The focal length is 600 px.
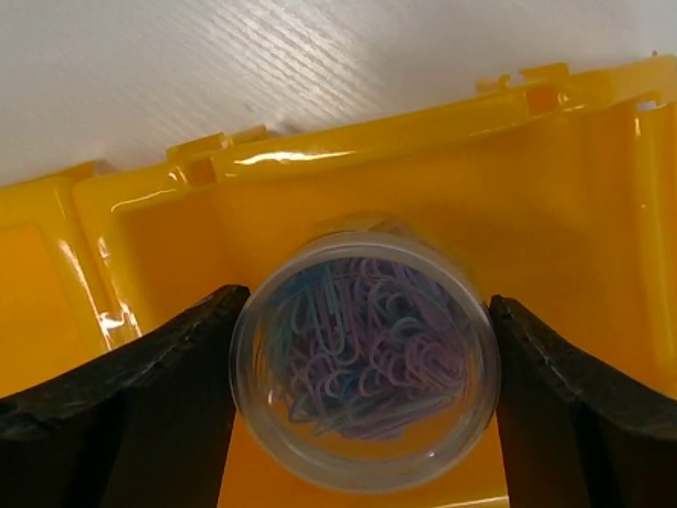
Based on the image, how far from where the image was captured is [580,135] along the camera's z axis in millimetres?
211

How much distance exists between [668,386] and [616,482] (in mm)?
152

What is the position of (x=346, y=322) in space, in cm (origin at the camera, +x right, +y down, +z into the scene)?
(0.2, 1.6, 14.1)

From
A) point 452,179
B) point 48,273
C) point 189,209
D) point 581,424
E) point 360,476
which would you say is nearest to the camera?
point 581,424

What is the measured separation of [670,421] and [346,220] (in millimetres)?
170

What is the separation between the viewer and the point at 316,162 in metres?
0.153

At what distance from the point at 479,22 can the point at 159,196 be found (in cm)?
13.0

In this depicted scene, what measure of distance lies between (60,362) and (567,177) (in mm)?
220

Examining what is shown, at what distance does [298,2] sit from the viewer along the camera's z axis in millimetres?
215

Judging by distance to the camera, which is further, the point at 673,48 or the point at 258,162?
the point at 673,48

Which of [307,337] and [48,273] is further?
[48,273]

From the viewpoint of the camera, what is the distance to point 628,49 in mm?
209

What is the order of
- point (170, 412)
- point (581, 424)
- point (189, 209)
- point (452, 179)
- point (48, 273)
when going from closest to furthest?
1. point (581, 424)
2. point (170, 412)
3. point (189, 209)
4. point (452, 179)
5. point (48, 273)

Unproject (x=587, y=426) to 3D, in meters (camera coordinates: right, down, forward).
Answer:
(0.031, 0.022, 0.073)

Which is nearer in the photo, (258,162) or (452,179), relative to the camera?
(258,162)

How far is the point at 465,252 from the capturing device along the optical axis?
233 mm

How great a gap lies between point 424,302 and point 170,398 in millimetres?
62

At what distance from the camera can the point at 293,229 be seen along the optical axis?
0.776ft

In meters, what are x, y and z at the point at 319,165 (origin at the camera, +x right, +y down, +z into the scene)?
(-0.005, -0.023, 0.154)

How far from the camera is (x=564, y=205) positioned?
0.735 feet

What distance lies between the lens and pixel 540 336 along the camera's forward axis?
4.29 inches

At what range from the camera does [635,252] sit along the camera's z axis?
0.631 ft

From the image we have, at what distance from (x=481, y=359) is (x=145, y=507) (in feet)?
0.244
